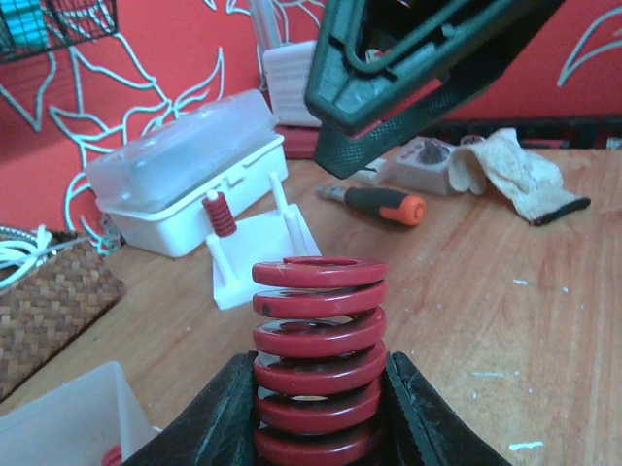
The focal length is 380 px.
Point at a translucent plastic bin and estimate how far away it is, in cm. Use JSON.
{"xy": [156, 169], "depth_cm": 45.2}
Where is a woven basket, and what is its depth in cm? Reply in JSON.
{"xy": [51, 306], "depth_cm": 36.9}
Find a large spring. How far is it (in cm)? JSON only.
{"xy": [321, 361], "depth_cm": 7.4}
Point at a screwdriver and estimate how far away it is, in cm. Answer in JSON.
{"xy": [383, 203], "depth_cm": 44.1}
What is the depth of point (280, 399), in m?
0.076
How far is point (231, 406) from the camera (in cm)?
6.6
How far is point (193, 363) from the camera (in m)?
0.337
